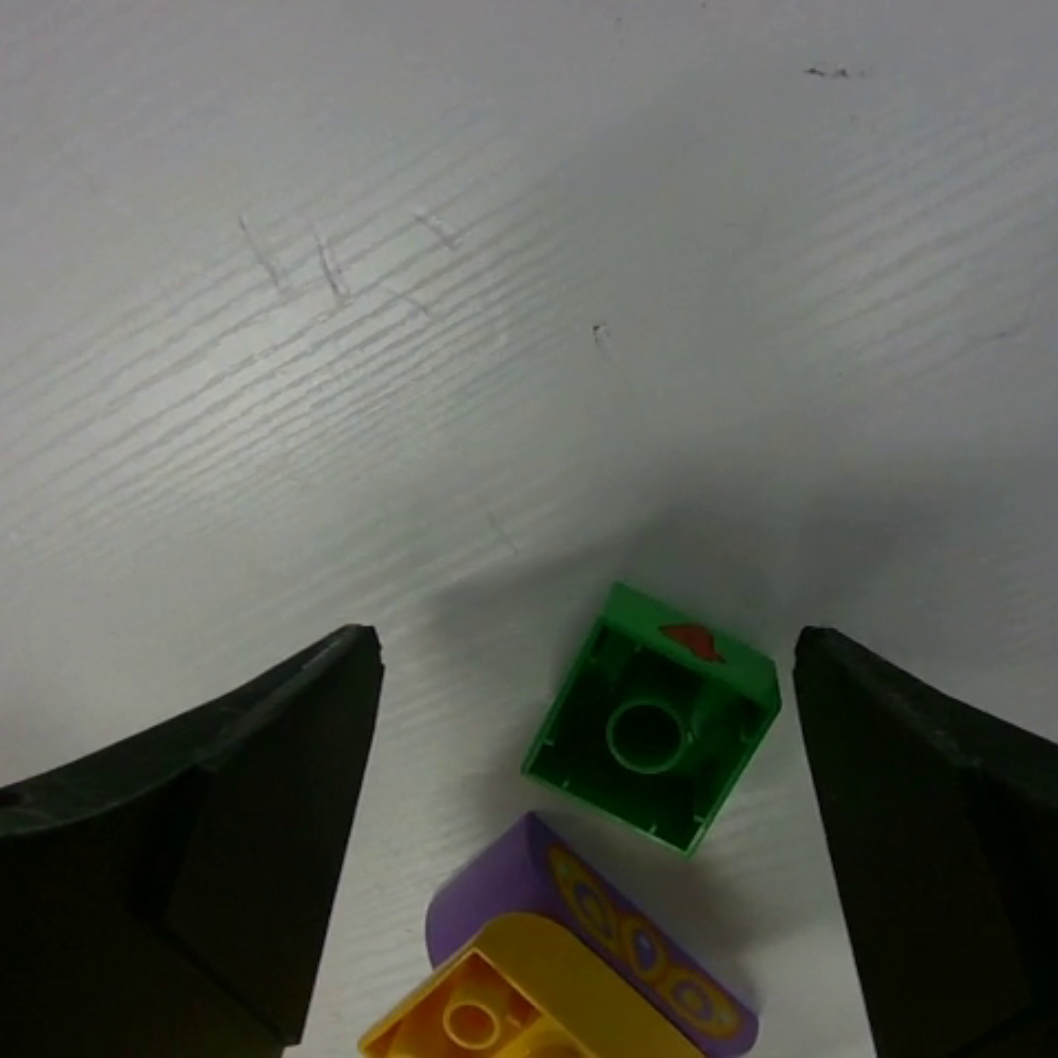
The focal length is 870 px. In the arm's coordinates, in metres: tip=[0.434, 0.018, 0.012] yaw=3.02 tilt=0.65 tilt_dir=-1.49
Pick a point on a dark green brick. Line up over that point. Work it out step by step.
Dark green brick: pixel (653, 717)
Spot straight below the gripper: (583, 646)
Gap right in the picture ≈ 0.013 m
Gap up in the picture ≈ -0.008 m
Picture right, in the arm's axes = (cos(yaw), sin(yaw)) = (cos(3.02), sin(3.02)) = (-0.993, 0.121)
Picture up, in the arm's axes = (-sin(yaw), cos(yaw)) = (-0.121, -0.993)
Move = gap right * picture right + gap up * picture up = 0.013 * (-0.993, 0.121) + (-0.008) * (-0.121, -0.993) = (-0.012, 0.010) m
New position = tip + move = (0.434, 0.018) + (-0.012, 0.010) = (0.422, 0.028) m
Distance to move = sqrt((-0.012)^2 + 0.010^2) = 0.016 m
Already lined up (within 0.02 m)? 0.016 < 0.02, so yes
